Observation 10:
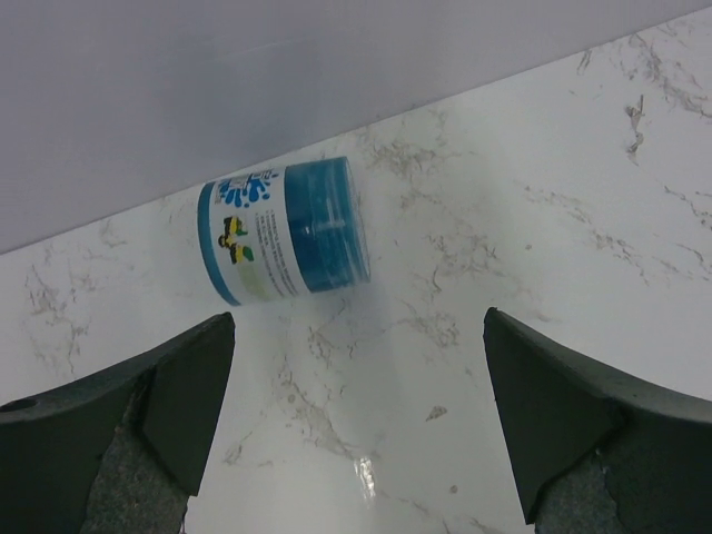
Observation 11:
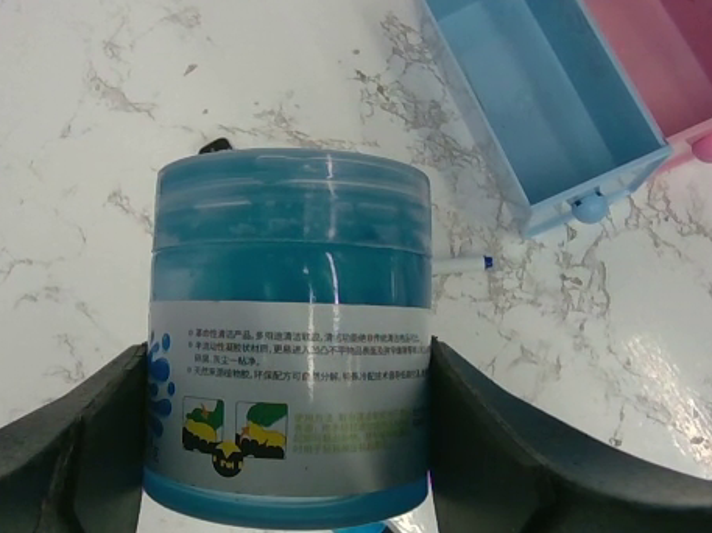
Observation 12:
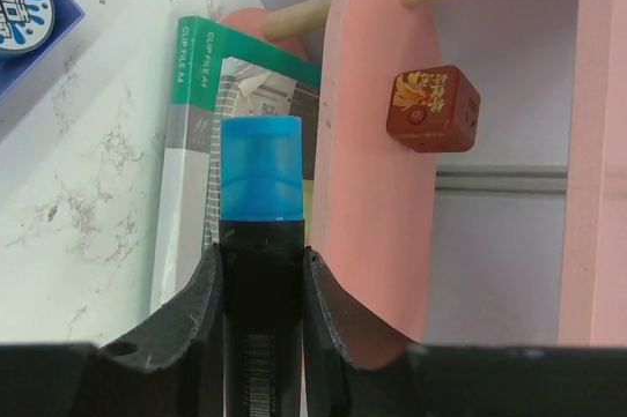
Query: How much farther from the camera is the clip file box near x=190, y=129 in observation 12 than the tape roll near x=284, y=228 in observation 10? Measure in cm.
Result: 23.2 cm
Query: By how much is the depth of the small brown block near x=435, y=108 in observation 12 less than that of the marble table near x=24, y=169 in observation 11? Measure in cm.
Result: 12.4 cm
